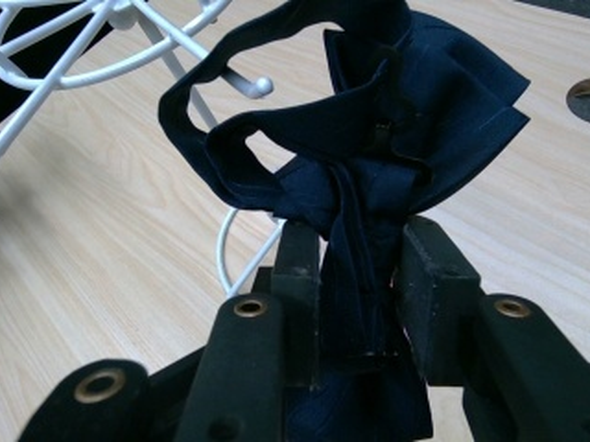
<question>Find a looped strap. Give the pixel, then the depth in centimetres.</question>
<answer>(365, 157), 9.3 cm</answer>
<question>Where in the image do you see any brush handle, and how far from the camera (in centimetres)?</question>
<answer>The camera can't see the brush handle from here.</answer>
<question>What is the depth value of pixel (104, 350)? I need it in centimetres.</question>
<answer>Around 31.6 cm</answer>
